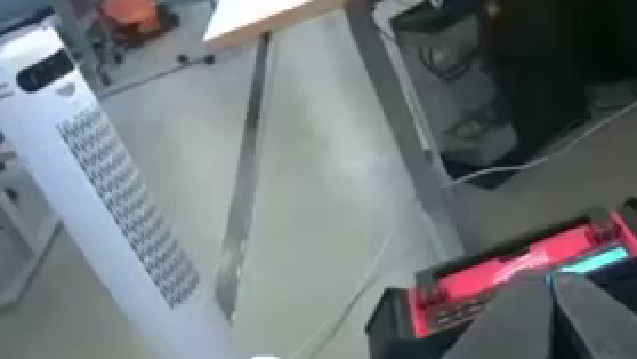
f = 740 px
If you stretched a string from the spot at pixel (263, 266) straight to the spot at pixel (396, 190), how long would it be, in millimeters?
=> 462
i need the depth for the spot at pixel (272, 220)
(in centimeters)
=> 253.4
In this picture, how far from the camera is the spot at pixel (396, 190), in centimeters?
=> 235.0
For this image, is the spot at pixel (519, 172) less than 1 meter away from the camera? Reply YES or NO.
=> NO.
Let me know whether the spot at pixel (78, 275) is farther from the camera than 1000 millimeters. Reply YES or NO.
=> YES.
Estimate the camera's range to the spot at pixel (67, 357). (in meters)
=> 2.276
